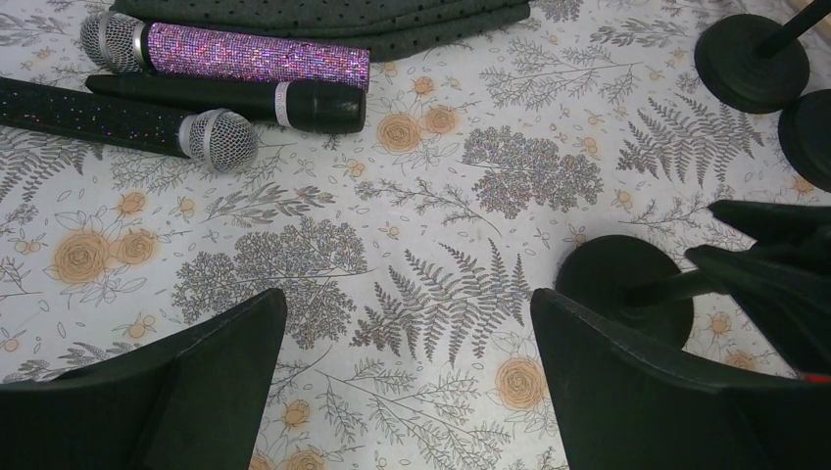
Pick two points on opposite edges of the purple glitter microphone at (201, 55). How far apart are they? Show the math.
Physical size: about 23.1 cm
Edges: (82, 37), (367, 80)
Size in pixels = sqrt((367 - 82)^2 + (80 - 37)^2) = 288 px
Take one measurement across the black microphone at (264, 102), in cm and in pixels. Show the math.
Physical size: about 23.1 cm
Edges: (93, 91), (364, 109)
Size in pixels = sqrt((364 - 93)^2 + (109 - 91)^2) = 272 px
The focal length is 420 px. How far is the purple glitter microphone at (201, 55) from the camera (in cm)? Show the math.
Distance from the camera = focal length * physical size / size in pixels = 420 * 23.1 / 288 = 33.7 cm
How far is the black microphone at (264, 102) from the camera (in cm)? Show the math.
Distance from the camera = focal length * physical size / size in pixels = 420 * 23.1 / 272 = 35.7 cm
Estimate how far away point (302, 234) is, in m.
0.352
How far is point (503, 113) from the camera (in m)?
0.397
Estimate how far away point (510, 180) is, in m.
0.379
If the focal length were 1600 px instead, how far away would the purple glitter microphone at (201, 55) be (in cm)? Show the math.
Distance from the camera = focal length * physical size / size in pixels = 1600 * 23.1 / 288 = 128.3 cm
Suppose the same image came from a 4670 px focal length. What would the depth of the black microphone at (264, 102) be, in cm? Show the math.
Distance from the camera = focal length * physical size / size in pixels = 4670 * 23.1 / 272 = 396.6 cm
